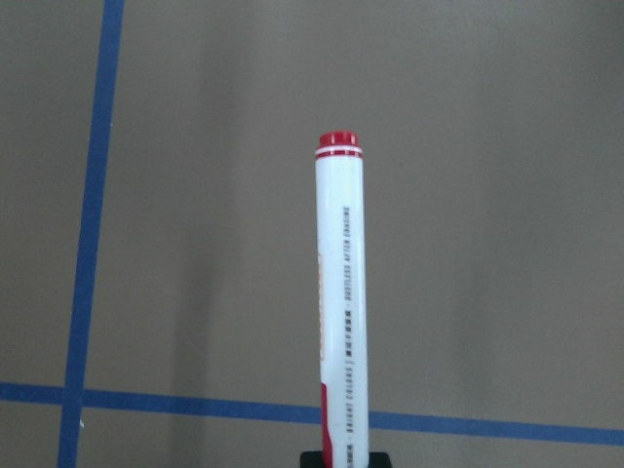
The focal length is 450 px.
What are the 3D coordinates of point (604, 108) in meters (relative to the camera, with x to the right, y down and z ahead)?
(0.174, -0.076, 0.269)

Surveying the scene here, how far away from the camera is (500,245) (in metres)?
0.26

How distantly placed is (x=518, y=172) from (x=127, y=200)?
0.724 feet

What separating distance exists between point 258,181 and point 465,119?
124mm

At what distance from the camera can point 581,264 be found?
26.9 centimetres

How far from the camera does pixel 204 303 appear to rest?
0.25m

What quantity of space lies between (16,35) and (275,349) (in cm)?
21.4

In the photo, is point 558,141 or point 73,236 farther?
point 558,141

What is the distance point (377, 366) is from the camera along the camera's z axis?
0.847 feet

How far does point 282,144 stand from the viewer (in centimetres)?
24.9

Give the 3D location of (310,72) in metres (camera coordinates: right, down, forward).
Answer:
(-0.001, -0.090, 0.249)

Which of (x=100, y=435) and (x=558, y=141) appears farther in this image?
(x=558, y=141)

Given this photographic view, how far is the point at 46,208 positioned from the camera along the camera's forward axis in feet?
0.78

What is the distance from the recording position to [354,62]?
251 mm

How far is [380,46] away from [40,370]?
25.5cm

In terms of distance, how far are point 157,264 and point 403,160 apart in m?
0.15

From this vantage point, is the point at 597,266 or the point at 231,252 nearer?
the point at 231,252

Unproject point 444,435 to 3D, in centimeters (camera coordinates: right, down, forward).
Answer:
(7.7, 11.6, 26.3)

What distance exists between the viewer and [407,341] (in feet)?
0.85

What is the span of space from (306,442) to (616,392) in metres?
0.19

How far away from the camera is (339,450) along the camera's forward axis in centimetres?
12.7
